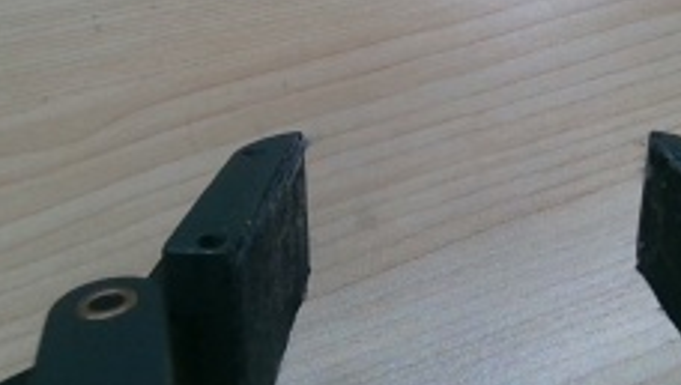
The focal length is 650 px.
The surface at (446,85) or the surface at (607,359), farther from camera?
surface at (446,85)
The surface at (234,117) or the surface at (628,311), farther from camera?
surface at (234,117)
How far into the scene is the surface at (73,252), counting from the camera, in millimeters? Roughly is fine. Number only.
175
Camera distance of the surface at (138,243), in millimeters? Roughly is fine. Number only.
176
Estimate the camera's range to the surface at (7,267). Use millimeters. Roughly is fine. Number only.
174
